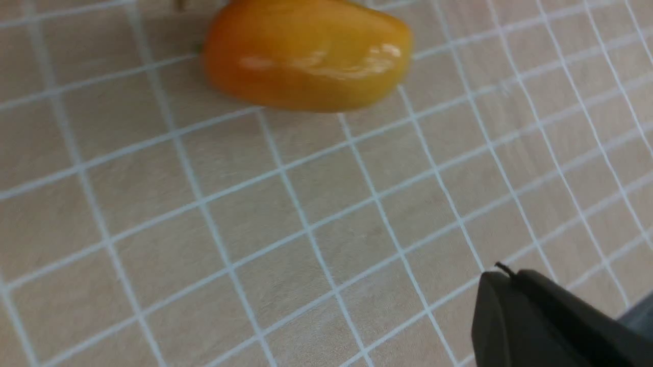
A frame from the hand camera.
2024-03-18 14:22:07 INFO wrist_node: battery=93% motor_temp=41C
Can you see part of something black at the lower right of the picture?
Yes, you can.
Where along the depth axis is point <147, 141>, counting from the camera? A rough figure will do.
around 25 cm
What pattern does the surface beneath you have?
A grid of white lines
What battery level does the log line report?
93%
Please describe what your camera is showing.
A shiny yellow-orange object lies on a tan surface with white lines, and part of a dark gripper shows at the lower right.
